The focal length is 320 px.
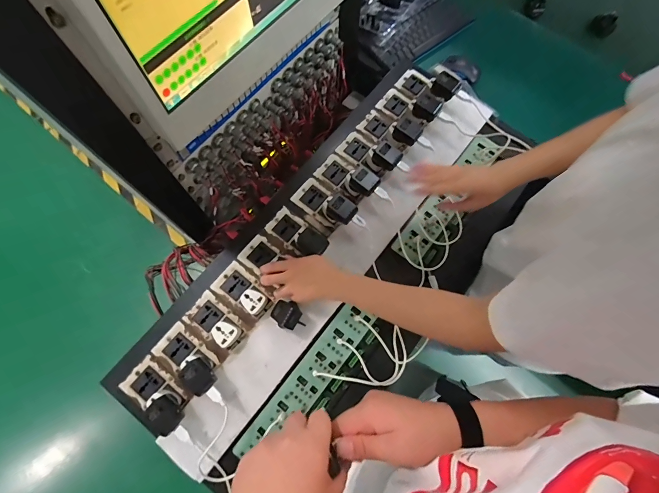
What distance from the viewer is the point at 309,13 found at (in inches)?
23.28

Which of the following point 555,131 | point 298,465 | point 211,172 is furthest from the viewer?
point 555,131

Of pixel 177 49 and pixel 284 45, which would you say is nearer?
pixel 177 49

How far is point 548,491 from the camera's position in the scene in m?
0.19

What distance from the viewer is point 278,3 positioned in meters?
0.47

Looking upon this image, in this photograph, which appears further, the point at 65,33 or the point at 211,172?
the point at 211,172

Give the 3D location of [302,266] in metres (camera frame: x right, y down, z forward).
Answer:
(-0.043, 0.031, 0.512)

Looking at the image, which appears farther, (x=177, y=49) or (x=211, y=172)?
(x=211, y=172)

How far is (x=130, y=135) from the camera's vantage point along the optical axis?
0.45 metres

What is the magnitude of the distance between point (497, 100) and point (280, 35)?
835mm

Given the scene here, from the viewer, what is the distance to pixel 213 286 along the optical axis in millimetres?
580

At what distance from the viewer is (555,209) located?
0.33 meters

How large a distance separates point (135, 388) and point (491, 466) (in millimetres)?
531

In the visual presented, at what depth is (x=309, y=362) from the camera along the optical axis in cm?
55.9

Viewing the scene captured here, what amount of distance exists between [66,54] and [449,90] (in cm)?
61.5

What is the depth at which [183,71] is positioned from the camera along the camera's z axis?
40.1 centimetres

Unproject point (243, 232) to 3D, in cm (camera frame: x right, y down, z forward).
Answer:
(-17.0, -2.7, 64.2)

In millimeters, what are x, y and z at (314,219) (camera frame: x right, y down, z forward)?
(-29, -53, 622)

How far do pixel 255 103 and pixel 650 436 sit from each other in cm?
68.4

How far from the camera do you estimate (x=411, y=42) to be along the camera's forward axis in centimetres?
80.1

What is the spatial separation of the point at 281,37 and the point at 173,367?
1.967ft

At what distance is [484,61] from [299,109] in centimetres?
69.6

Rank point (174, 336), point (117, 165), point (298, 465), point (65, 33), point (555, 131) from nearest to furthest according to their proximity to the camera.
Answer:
point (298, 465) → point (65, 33) → point (117, 165) → point (174, 336) → point (555, 131)
